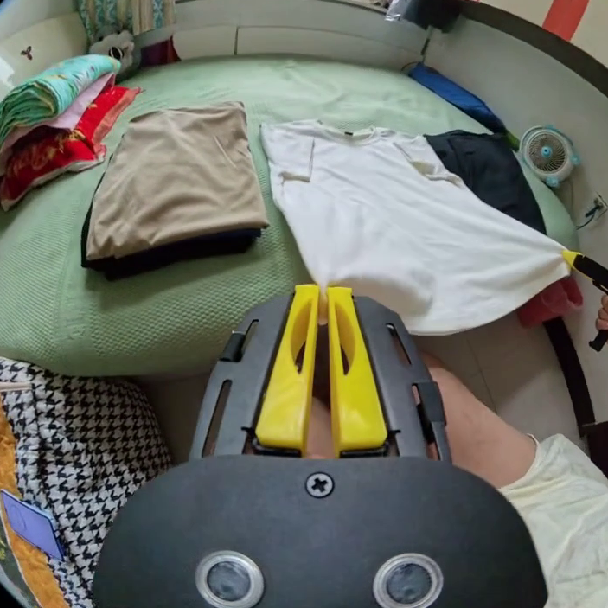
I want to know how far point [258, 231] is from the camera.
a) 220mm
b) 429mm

b

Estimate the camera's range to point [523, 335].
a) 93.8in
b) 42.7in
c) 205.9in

b

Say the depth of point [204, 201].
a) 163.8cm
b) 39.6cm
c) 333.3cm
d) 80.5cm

b

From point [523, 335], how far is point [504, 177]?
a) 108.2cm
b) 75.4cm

a

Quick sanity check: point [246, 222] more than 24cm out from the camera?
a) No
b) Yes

b

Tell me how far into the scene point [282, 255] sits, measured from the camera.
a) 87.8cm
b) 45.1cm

b

